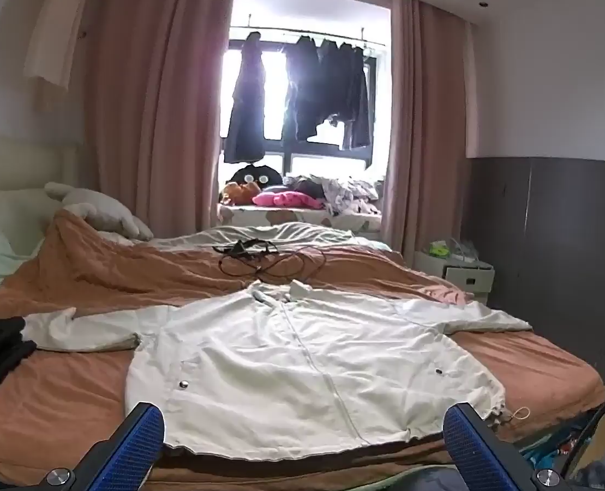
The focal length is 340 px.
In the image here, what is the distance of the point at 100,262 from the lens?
1032 millimetres

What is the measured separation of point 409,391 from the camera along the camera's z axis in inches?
18.31

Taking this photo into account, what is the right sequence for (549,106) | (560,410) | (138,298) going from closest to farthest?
(560,410), (138,298), (549,106)

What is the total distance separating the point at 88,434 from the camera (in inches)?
13.09

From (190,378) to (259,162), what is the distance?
239.9cm

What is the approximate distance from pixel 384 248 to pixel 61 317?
4.481 ft

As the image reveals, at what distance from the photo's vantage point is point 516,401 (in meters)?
0.47

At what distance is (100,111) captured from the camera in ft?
5.50

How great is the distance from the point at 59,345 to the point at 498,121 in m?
2.61

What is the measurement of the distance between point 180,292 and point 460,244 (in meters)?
1.85

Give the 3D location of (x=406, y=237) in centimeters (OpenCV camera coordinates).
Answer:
(69.1, -6.5, 217.7)

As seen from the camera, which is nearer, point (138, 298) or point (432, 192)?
point (138, 298)

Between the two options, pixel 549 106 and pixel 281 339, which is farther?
pixel 549 106

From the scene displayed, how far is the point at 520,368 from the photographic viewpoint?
23.69 inches

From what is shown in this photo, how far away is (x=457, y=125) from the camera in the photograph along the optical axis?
7.168 feet

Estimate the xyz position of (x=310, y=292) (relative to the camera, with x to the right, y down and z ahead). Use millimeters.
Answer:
(23, 142, 1016)

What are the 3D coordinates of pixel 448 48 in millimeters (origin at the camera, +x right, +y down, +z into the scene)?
(1073, -1551, 2074)

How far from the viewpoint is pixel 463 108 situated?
85.90 inches

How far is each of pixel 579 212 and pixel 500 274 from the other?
0.74 m

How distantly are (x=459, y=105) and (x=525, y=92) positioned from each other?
1.805 feet

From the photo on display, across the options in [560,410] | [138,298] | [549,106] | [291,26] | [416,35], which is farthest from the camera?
[291,26]

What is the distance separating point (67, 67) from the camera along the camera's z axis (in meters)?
1.34

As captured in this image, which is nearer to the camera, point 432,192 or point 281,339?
point 281,339
